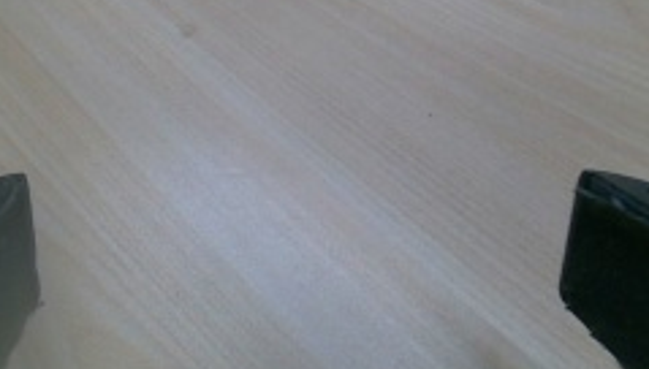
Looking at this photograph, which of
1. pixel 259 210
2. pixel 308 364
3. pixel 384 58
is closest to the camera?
pixel 308 364

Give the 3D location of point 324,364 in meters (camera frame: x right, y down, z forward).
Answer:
(0.000, 0.039, 0.130)

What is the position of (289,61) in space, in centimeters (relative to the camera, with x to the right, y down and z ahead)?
(-1.1, -3.7, 17.7)

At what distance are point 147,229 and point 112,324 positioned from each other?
2.6 centimetres

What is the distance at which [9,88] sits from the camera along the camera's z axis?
0.580ft

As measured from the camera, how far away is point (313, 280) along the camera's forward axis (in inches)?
5.53

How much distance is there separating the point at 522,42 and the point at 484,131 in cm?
3.5

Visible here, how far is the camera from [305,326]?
13.5 cm

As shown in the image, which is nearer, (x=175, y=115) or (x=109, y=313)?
(x=109, y=313)

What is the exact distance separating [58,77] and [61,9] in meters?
0.033

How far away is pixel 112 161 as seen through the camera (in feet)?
0.527

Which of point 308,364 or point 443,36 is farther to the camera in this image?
point 443,36

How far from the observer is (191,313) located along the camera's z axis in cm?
13.7

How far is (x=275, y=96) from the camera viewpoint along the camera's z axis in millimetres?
170

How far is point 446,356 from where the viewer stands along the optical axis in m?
0.131

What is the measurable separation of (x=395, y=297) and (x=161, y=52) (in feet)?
0.344

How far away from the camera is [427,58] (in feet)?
0.575

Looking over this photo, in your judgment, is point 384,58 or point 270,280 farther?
point 384,58

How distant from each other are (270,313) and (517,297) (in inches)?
2.15

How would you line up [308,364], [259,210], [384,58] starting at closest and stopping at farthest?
[308,364] < [259,210] < [384,58]

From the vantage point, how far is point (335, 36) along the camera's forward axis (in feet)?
0.595

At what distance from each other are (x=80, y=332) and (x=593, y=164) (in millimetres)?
131

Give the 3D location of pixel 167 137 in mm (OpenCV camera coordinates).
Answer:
(-45, -14, 164)
